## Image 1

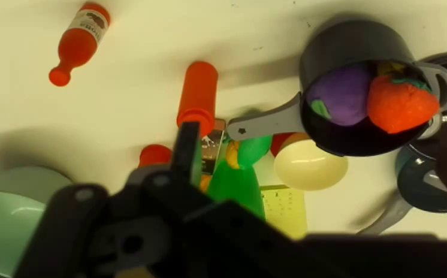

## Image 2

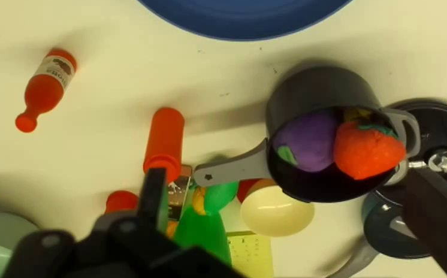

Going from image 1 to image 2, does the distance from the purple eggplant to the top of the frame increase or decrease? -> increase
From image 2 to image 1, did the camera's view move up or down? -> down
